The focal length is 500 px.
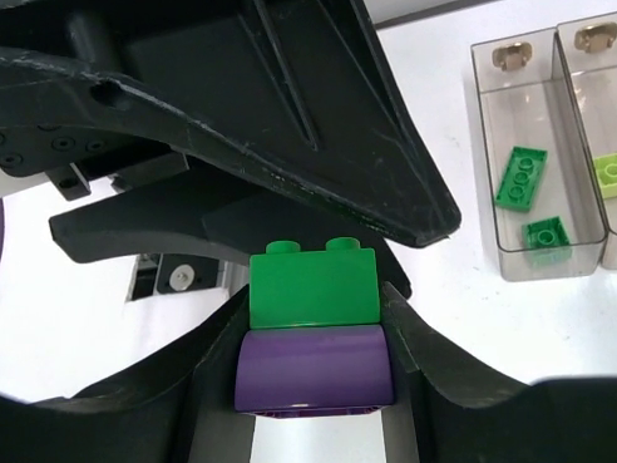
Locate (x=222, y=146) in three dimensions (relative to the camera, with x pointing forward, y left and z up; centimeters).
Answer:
(11.5, 2.0, 2.0)

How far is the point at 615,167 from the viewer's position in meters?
0.406

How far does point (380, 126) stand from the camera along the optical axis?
118 mm

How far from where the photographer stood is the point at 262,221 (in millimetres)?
166

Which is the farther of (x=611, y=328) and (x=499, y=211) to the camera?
(x=499, y=211)

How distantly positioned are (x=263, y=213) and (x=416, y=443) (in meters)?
0.107

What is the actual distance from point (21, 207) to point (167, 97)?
0.726 metres

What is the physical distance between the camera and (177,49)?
12.3 centimetres

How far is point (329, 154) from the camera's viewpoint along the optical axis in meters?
0.115

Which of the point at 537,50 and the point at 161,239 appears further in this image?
the point at 537,50

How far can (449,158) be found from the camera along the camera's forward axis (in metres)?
0.499

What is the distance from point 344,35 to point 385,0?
63.6cm

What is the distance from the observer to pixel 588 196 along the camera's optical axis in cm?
42.2

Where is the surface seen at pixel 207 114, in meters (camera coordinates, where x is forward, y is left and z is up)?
(0.114, 0.023, 0.026)

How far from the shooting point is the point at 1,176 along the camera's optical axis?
6.18 inches

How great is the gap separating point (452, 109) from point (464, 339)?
0.254 m

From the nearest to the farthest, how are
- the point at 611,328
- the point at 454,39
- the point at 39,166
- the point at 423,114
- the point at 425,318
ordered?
the point at 39,166 → the point at 611,328 → the point at 425,318 → the point at 423,114 → the point at 454,39

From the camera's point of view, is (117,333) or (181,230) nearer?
(181,230)

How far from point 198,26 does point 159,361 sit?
0.082m

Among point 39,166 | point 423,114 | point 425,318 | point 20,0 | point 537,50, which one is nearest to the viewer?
point 20,0

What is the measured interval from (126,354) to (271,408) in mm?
472

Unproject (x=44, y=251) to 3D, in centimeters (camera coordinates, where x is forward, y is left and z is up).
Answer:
(66.4, 34.4, -2.6)

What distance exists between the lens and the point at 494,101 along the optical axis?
0.512m
